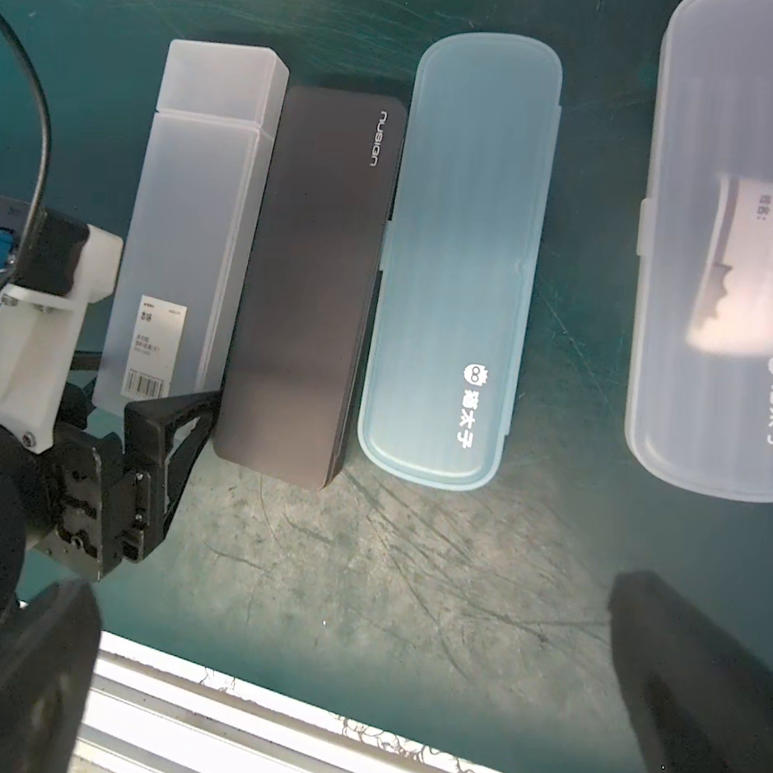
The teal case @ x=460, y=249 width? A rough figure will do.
Around 8 cm.

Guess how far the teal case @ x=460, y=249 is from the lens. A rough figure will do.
Around 28 cm.

